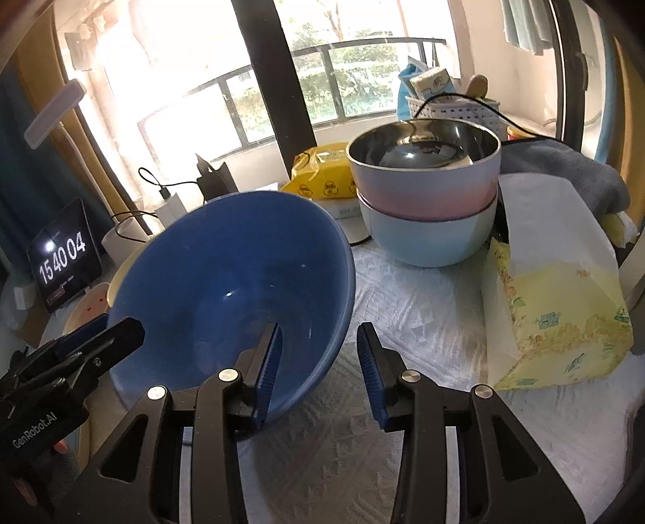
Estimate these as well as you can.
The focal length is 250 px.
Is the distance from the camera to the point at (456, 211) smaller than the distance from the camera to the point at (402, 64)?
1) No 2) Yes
2
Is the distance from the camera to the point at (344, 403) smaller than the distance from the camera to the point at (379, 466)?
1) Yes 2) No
2
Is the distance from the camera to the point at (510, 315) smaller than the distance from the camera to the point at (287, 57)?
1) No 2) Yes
2
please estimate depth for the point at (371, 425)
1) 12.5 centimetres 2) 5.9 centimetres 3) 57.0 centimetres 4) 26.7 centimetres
1
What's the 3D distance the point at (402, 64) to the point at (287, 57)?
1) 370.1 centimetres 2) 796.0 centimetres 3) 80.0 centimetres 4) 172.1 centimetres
4
